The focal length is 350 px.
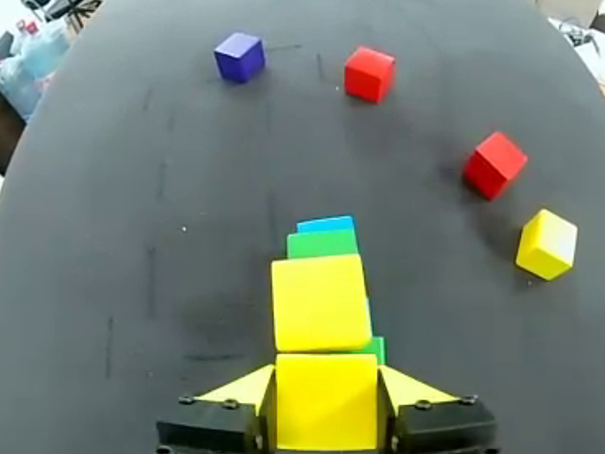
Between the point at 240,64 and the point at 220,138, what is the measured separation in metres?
0.068

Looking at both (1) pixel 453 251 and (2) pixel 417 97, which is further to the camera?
(2) pixel 417 97

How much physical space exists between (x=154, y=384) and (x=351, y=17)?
1.257 feet

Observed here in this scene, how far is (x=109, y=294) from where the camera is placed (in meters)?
0.211

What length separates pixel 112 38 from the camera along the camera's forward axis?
0.360 meters

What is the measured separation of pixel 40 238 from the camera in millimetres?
236

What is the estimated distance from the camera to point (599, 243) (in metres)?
0.199

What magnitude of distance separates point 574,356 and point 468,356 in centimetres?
8.6

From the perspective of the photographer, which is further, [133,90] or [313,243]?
[133,90]

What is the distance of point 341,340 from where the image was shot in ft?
0.329

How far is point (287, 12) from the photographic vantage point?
33.7 cm

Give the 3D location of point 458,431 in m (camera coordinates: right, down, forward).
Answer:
(0.036, 0.048, 0.064)

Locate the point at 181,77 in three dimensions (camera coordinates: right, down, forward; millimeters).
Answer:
(-119, -144, 299)

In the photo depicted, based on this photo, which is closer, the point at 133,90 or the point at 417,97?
the point at 417,97

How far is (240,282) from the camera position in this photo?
20.9 cm

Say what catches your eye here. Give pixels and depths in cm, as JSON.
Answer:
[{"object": "bright yellow cube", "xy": [327, 415], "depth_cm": 9.8}]

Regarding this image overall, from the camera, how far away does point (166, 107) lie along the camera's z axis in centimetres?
28.2

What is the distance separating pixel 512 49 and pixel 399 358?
0.349 metres
